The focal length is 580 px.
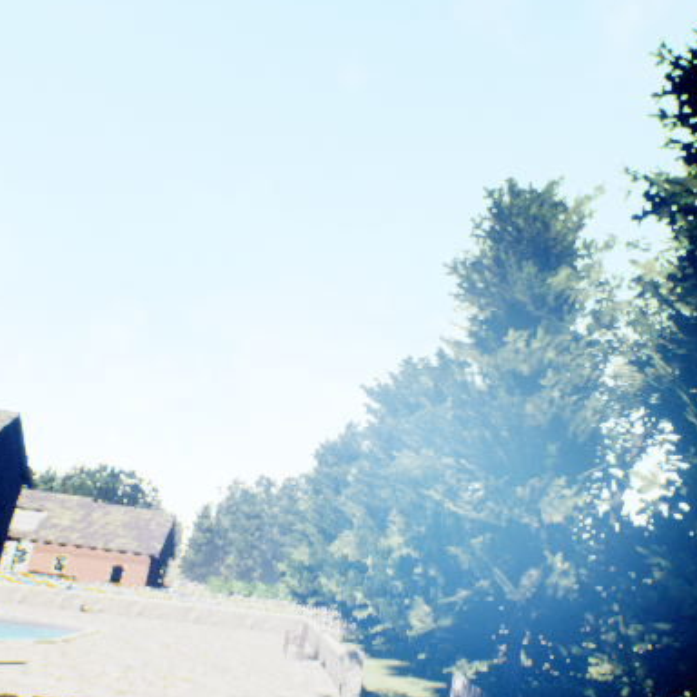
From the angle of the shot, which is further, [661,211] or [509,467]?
[509,467]

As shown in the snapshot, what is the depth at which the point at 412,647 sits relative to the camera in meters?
26.1

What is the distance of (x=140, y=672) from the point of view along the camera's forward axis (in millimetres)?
12163

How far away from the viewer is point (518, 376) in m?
13.4

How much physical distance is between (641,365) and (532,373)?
63.0ft

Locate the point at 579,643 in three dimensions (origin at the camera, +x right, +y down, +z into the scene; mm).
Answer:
(4595, 5870, 10747)

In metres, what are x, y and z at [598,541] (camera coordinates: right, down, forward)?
(5.05, 3.94, 11.17)

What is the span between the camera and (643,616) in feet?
24.6

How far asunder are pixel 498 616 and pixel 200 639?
1177 cm

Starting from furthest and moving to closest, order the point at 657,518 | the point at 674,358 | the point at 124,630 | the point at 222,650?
the point at 124,630 → the point at 222,650 → the point at 674,358 → the point at 657,518

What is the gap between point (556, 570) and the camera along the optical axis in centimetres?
1090

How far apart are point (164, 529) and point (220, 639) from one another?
3868 cm

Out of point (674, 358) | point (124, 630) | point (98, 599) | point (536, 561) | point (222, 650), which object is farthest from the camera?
point (98, 599)

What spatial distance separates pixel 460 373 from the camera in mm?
13901

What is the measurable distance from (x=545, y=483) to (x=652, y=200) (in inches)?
230

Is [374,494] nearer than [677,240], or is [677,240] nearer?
[677,240]

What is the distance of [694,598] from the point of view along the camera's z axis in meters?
5.56

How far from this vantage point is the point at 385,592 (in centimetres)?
1753

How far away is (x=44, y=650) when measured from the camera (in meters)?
13.6

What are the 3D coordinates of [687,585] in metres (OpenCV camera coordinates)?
(3.45, 2.43, 5.56)

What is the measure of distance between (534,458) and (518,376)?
76.4 inches

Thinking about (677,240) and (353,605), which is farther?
(353,605)

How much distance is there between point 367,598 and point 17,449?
35.1 metres
